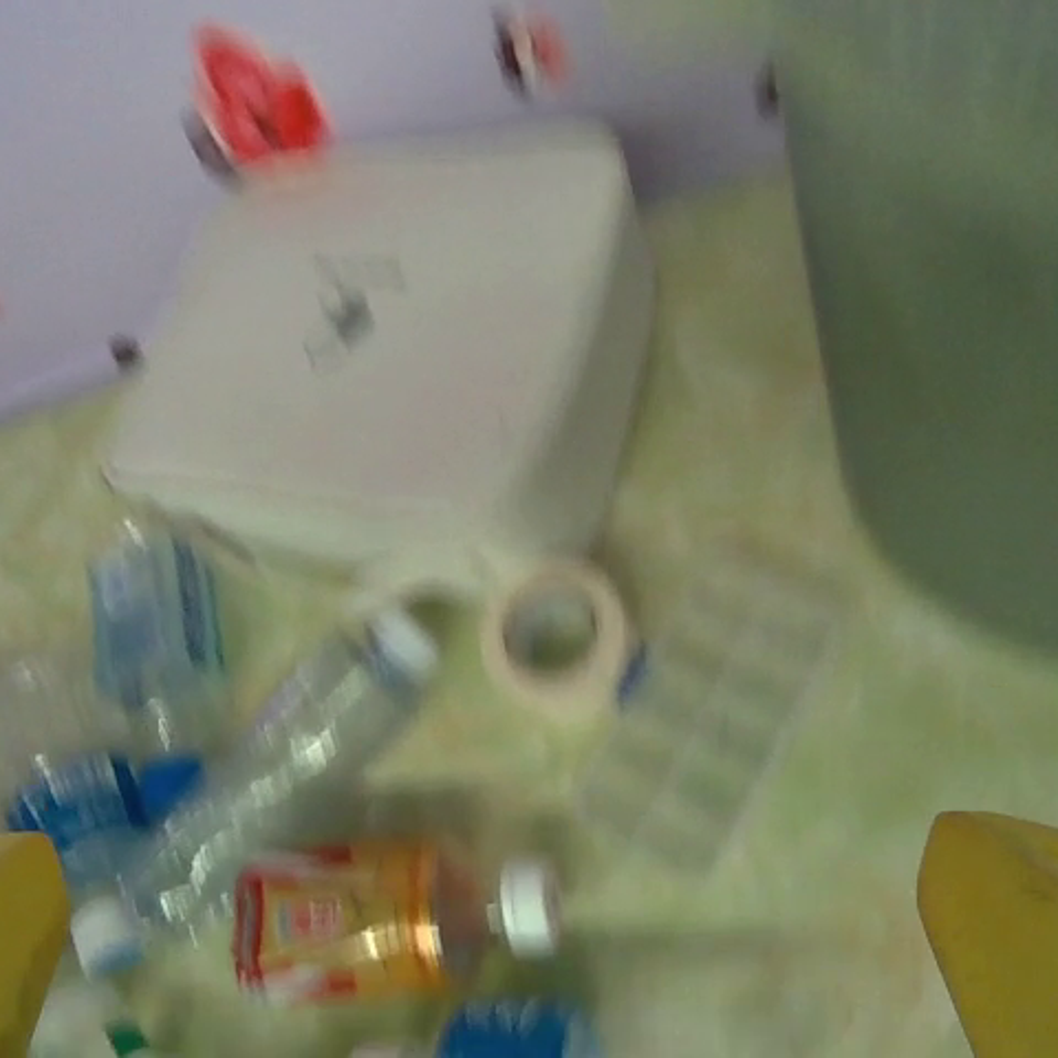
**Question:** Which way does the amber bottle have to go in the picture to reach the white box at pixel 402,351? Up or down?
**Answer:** up

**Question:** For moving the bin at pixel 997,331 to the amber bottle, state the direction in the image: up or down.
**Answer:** down

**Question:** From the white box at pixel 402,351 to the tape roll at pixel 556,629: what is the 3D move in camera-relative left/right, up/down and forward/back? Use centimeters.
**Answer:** 7.0 right, then 12.8 down, then 2.4 back

